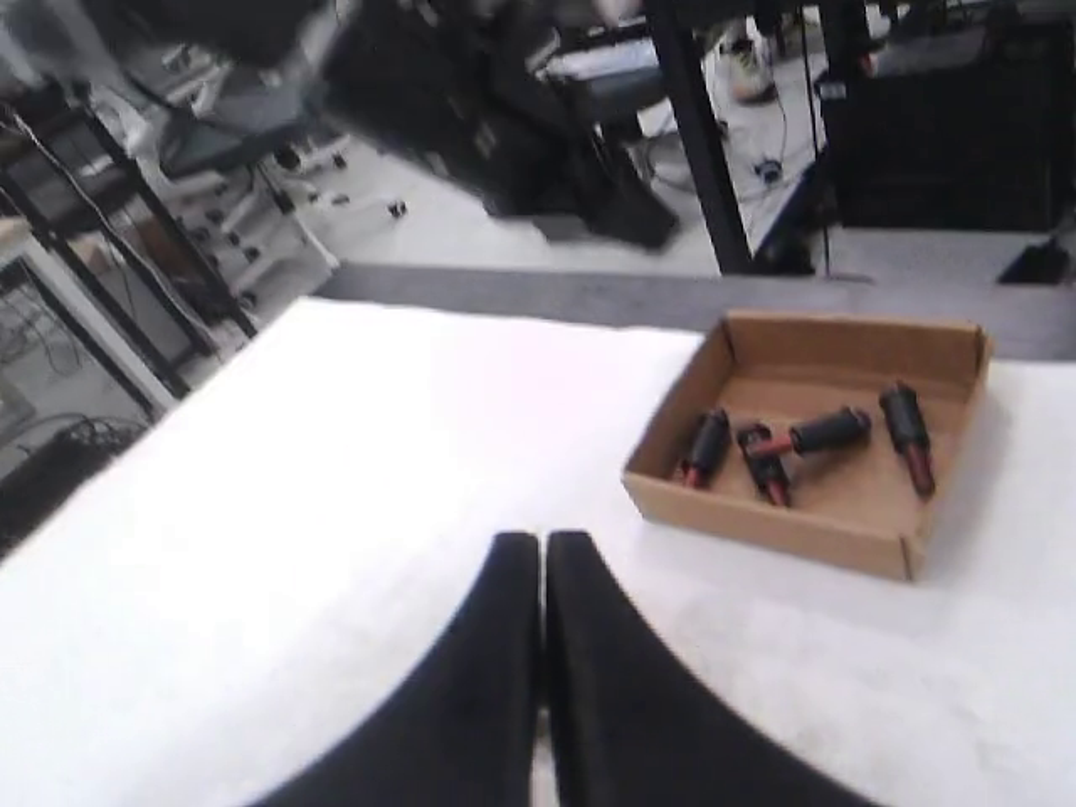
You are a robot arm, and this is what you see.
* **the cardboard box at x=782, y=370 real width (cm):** 15.9
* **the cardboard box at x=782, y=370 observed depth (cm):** 53.7
